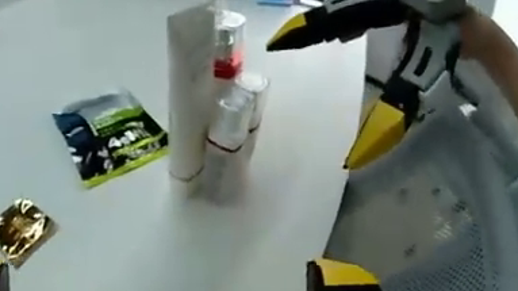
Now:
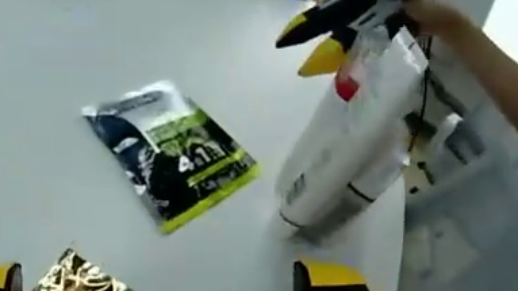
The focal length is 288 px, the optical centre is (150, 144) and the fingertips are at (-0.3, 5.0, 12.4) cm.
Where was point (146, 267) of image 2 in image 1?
[71, 210]
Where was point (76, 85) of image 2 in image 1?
[50, 93]
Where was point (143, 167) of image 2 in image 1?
[82, 145]
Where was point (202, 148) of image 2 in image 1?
[130, 131]
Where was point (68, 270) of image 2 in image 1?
[14, 209]
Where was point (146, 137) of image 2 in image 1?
[91, 126]
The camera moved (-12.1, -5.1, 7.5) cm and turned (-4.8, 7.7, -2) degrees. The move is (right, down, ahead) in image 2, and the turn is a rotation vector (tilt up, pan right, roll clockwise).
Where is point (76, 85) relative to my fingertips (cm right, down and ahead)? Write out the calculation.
Match in image 1: (50, 93)
Lens distortion: small
With the camera's turn undone = (50, 93) rotated by (4.8, -7.7, 2) degrees = (4, 59)
Parallax in x = 4 - 76 = -72 px
Pixels from centre = 4 - 150 = -146 px
Depth = (focal length × move right - pixels from centre × move ahead) / parallax = (288 × (-12.1) - (-146) × 7.5) / (-72) = (-3484.8 - (-1095)) / (-72) = -2389.8 / (-72) = 33.2 cm
Right of the camera ≈ -8.8 cm
Down from the camera ≈ -7.0 cm
From the fingertips = (right, down, depth) - fingertips = (-8.8, -7.0, 33.2) - (-0.3, 5.0, 12.4) = (-8.5, -12.0, 20.8) cm
Between the fingers? no
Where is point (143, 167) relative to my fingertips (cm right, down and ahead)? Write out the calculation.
Match in image 1: (82, 145)
Lens distortion: small
With the camera's turn undone = (82, 145) rotated by (4.8, -7.7, 2) degrees = (40, 117)
Parallax in x = 40 - 143 = -103 px
Pixels from centre = 40 - 150 = -110 px
Depth = (focal length × move right - pixels from centre × move ahead) / parallax = (288 × (-12.1) - (-110) × 7.5) / (-103) = (-3484.8 - (-825)) / (-103) = -2659.8 / (-103) = 25.8 cm
Right of the camera = (x - centre x) × depth / focal length = (143 - 150) × 25.8 / 288 = -0.6 cm
Down from the camera = (y - centre y) × depth / focal length = (167 - 144) × 25.8 / 288 = 2.1 cm
From the fingertips = (right, down, depth) - fingertips = (-0.6, 2.1, 25.8) - (-0.3, 5.0, 12.4) = (-0.3, -2.9, 13.4) cm
Between the fingers? no
